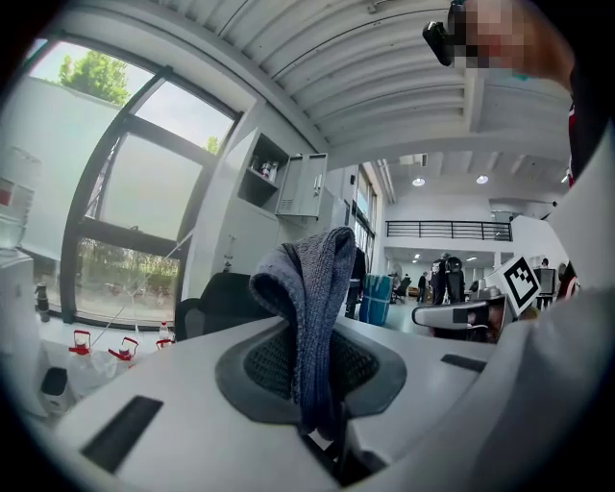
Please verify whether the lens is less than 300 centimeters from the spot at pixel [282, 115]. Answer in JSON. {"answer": true}
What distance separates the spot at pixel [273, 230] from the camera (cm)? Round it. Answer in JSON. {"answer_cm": 81}
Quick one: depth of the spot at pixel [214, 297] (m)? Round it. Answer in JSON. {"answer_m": 0.49}
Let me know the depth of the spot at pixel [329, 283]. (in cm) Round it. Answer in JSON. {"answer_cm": 8}
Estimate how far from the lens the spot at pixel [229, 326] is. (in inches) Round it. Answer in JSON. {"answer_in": 20}
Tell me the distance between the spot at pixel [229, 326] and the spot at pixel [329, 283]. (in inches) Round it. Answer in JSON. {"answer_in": 25}
